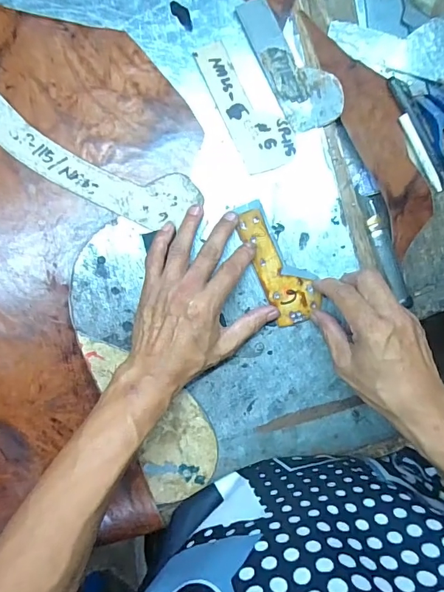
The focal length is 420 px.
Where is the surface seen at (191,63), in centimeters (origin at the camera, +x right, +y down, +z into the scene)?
(-2.8, -21.4, 38.1)

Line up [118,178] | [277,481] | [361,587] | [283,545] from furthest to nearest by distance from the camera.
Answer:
[118,178] → [277,481] → [283,545] → [361,587]

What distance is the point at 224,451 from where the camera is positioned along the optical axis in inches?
16.30

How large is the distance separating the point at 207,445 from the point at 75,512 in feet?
0.47

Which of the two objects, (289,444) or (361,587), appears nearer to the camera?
(361,587)

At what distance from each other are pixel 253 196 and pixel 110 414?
23.5 cm

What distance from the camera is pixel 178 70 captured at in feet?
1.25

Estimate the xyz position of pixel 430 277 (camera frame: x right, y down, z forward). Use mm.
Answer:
(225, -20, 448)

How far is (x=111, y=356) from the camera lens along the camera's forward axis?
0.40 meters

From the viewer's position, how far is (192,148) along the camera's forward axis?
38.9 centimetres

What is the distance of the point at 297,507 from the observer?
11.88 inches

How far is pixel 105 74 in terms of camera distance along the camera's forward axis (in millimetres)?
375

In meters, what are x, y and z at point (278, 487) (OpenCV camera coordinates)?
(0.046, 0.155, 0.336)

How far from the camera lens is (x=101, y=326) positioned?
0.40 m

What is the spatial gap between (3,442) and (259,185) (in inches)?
13.74

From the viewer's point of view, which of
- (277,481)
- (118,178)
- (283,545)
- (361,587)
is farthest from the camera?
(118,178)

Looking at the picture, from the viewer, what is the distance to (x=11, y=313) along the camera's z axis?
38.7 cm

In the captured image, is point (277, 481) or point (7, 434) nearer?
point (277, 481)

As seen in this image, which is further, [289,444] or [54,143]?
[289,444]

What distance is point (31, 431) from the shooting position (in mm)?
397

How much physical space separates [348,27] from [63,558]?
20.61 inches

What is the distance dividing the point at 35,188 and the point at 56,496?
0.858 feet

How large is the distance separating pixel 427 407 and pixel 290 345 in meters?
0.13
